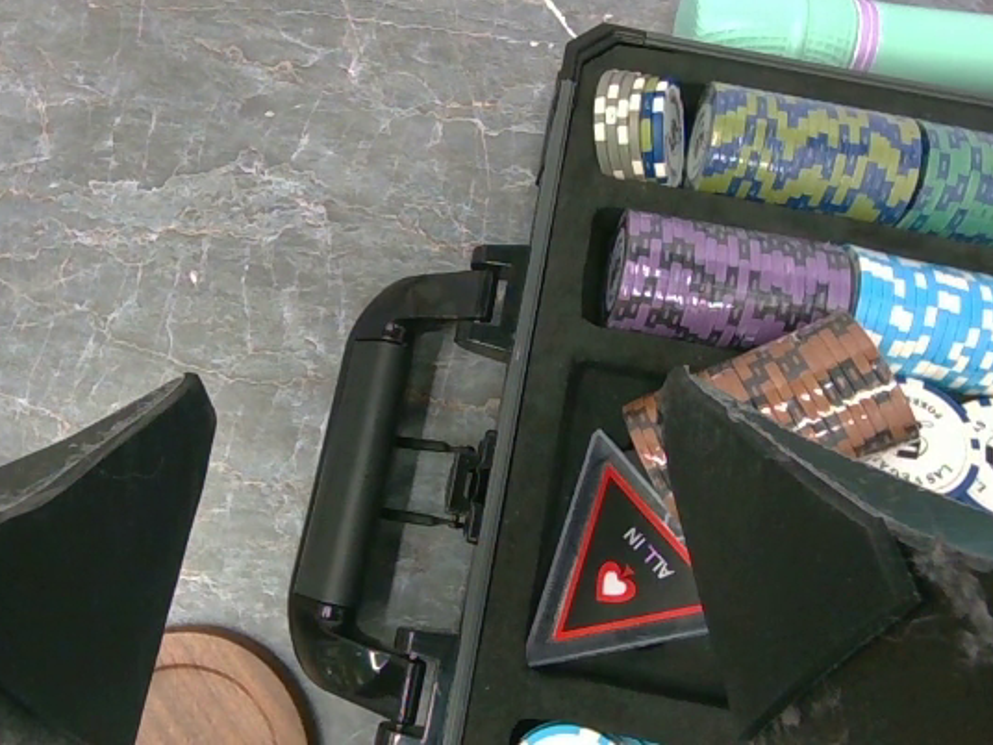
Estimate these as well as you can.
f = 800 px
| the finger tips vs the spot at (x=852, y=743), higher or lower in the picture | higher |
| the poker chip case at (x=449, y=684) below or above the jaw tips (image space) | below |
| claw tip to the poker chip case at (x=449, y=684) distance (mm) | 116 |
